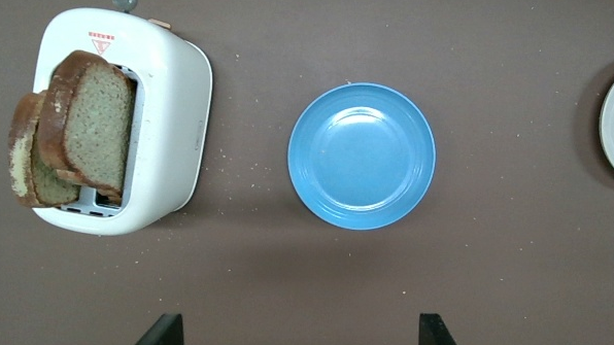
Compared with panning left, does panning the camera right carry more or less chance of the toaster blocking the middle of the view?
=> less
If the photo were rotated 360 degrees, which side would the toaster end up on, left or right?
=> left
